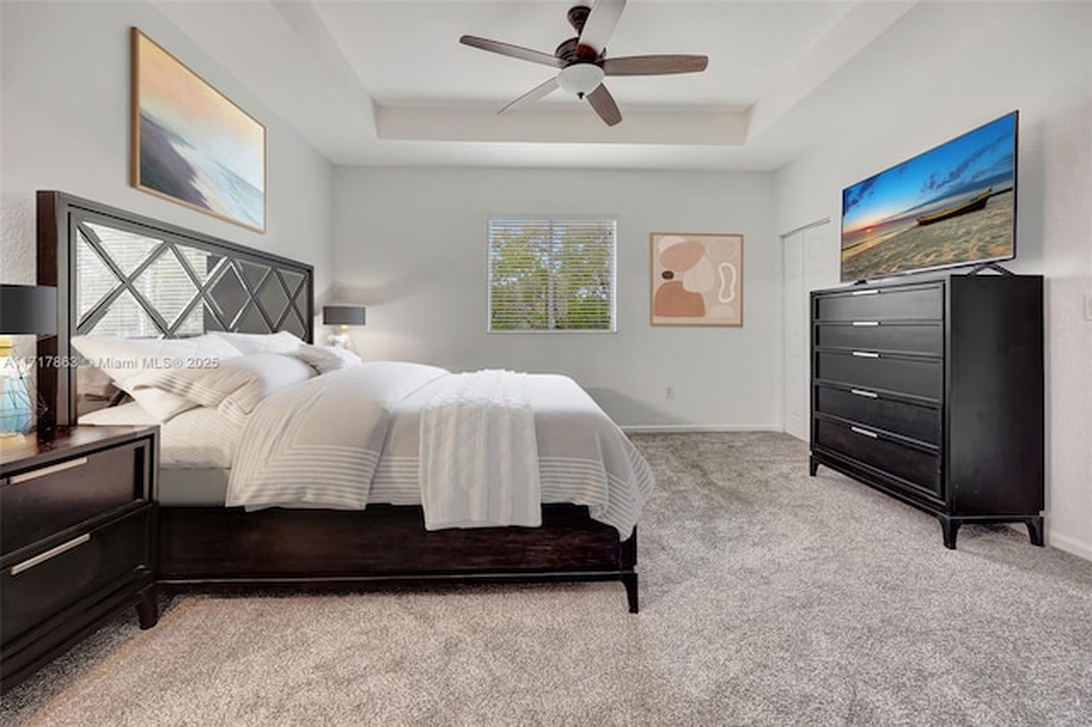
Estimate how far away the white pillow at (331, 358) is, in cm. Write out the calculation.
Edges: (293, 353), (361, 361)
Actual size ≈ 37.9 cm
Apparent size = √((361 - 293)² + (361 - 353)²) = 68 px
Focal length ≈ 490 px
Distance from the camera = focal length · actual size / apparent size = 490 · 37.9 / 68 = 273.1 cm
